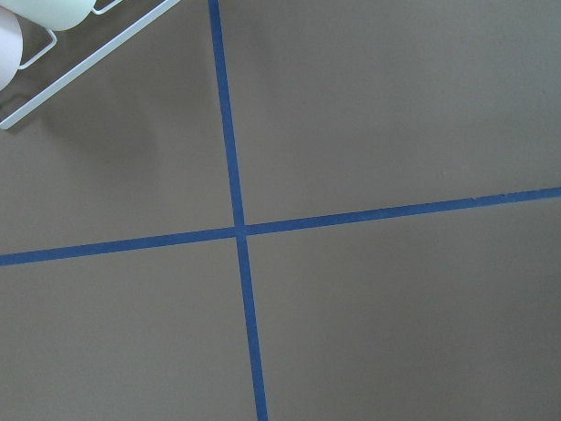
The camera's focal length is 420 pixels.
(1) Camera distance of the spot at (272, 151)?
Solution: The spot at (272, 151) sits about 39.9 centimetres away.
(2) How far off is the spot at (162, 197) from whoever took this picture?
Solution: Around 38.9 centimetres.
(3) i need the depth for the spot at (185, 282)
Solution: It's about 38.8 centimetres away.
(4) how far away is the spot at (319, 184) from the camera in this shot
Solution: Close to 40.1 centimetres.
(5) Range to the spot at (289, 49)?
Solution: Its depth is about 40.3 centimetres.
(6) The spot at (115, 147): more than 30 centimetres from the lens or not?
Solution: yes
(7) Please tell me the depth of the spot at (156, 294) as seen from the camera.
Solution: 38.5 centimetres.
